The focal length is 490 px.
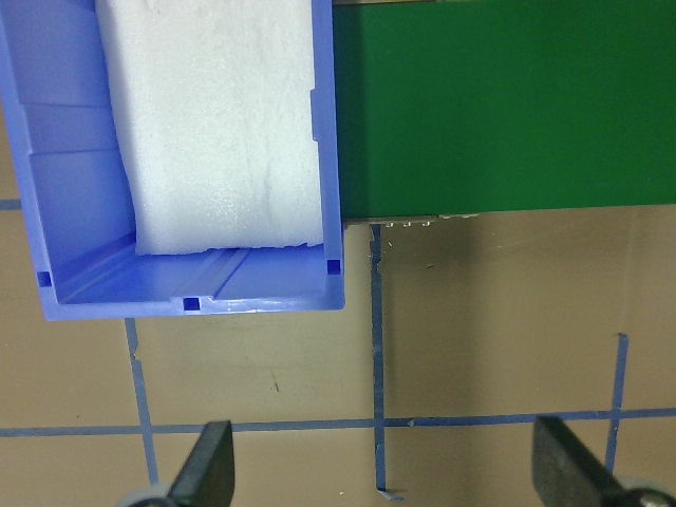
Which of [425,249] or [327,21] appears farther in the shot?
[425,249]

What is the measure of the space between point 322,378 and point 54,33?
0.363 meters

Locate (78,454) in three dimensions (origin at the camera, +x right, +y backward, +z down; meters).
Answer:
(-0.278, -0.517, 0.211)

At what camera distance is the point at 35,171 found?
30.6cm

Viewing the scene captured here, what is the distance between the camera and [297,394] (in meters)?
0.496

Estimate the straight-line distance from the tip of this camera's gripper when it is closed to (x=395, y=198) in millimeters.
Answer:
233

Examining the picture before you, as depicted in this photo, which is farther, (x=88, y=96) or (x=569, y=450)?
(x=88, y=96)

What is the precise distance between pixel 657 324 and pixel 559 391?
0.113m

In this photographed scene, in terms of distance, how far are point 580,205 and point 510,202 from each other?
53mm

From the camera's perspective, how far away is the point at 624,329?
475 millimetres

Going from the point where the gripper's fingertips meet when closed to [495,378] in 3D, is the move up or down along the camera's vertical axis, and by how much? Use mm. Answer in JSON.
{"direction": "down", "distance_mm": 66}

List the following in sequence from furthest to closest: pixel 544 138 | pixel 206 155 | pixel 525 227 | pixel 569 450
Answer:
pixel 525 227 → pixel 206 155 → pixel 544 138 → pixel 569 450

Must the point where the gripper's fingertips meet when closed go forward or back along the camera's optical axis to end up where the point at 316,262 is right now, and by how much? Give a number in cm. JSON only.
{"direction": "forward", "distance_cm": 23.0}

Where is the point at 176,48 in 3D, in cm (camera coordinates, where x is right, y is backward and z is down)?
(-12.8, -38.1, -16.2)

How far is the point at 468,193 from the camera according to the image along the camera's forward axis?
36.8 centimetres

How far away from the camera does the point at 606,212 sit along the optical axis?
446 millimetres

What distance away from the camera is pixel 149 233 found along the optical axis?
418mm

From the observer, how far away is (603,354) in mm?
482

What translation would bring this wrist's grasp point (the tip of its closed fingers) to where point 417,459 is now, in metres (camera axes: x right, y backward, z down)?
(0.068, -0.353, 0.157)

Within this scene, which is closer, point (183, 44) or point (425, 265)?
point (183, 44)

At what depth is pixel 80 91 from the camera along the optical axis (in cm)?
35.7

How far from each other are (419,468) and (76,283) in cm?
37.9

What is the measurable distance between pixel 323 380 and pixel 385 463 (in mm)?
115

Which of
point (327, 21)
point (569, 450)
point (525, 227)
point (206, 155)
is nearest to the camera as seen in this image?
point (569, 450)

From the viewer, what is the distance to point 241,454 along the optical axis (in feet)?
1.687

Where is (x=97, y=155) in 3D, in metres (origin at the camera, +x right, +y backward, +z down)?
(-0.186, -0.375, -0.076)

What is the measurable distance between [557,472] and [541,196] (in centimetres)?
27.7
